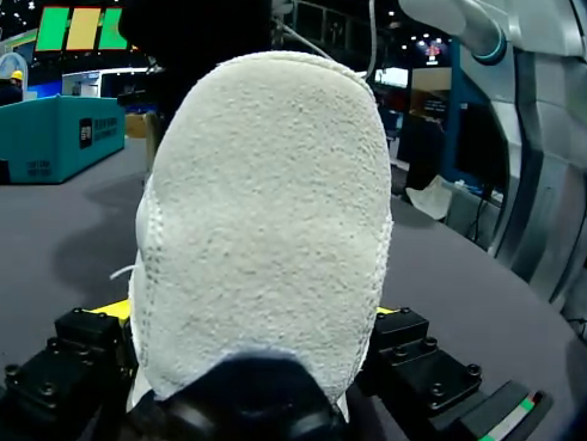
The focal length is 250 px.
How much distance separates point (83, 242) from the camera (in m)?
0.16

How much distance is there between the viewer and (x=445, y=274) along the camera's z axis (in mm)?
226

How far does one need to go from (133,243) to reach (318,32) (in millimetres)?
2646

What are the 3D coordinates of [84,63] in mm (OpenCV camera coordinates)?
(-4303, -3373, 3196)

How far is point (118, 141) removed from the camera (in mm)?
514

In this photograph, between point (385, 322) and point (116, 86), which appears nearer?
point (385, 322)

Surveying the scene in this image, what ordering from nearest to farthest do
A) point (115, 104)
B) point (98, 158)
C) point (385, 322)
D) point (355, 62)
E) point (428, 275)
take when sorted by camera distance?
point (385, 322) → point (428, 275) → point (98, 158) → point (115, 104) → point (355, 62)

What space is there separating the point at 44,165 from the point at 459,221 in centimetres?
139.0

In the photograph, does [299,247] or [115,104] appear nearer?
[299,247]

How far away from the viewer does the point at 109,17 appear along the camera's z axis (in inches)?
116.13

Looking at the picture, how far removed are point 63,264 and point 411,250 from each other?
1.108ft

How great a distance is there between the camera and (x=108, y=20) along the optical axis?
9.786 feet

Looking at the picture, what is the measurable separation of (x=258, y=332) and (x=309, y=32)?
2.68 meters

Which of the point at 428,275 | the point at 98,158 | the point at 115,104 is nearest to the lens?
the point at 428,275

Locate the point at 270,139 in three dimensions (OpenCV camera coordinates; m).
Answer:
(-0.005, -0.018, 0.055)

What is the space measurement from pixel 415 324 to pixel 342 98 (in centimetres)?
7.3

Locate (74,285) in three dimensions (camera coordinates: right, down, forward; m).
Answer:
(-0.144, 0.047, 0.119)

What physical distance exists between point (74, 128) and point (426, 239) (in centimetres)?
56.4

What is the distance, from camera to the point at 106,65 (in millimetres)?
3487

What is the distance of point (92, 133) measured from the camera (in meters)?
0.36

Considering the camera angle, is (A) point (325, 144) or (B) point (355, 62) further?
(B) point (355, 62)

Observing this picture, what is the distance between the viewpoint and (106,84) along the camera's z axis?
3577mm

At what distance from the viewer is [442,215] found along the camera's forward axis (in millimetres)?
1867
